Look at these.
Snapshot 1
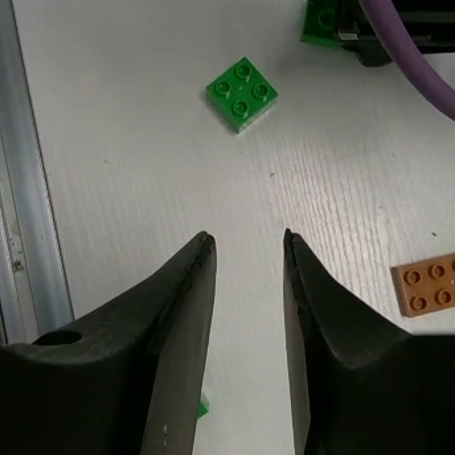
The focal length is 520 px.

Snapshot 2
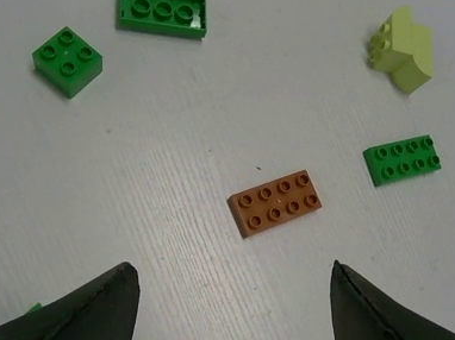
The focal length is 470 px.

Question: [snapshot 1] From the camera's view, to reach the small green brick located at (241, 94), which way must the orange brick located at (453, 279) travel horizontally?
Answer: left

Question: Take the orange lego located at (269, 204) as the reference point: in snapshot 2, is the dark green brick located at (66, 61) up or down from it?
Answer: up

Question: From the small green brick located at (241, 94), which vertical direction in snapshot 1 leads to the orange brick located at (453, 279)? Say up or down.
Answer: down

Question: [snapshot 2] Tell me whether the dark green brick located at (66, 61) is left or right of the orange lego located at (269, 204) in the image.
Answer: left

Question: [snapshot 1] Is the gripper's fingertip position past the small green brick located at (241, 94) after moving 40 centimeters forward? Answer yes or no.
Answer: yes

